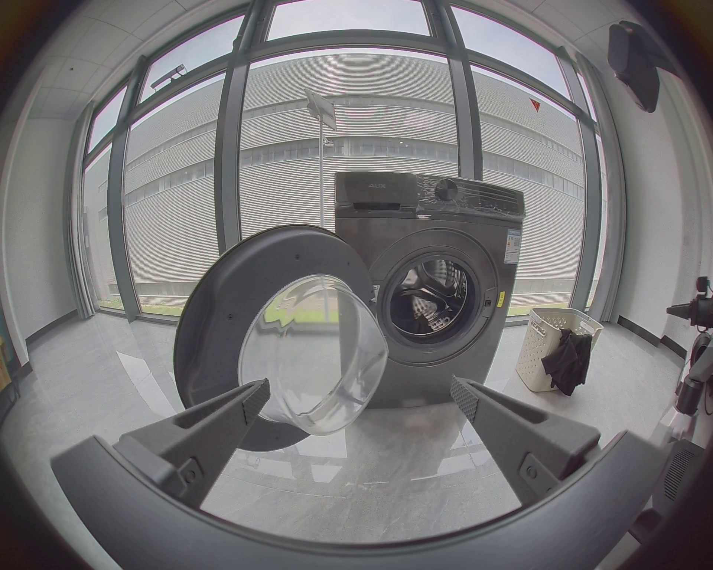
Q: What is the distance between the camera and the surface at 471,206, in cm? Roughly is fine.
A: 46 cm
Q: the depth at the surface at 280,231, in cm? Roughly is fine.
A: 27 cm
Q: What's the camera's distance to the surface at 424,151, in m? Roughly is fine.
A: 1.01 m
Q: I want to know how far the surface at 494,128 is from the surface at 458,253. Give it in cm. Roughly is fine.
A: 120 cm
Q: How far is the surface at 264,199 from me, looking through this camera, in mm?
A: 1106 mm
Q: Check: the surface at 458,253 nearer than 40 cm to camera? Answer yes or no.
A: No
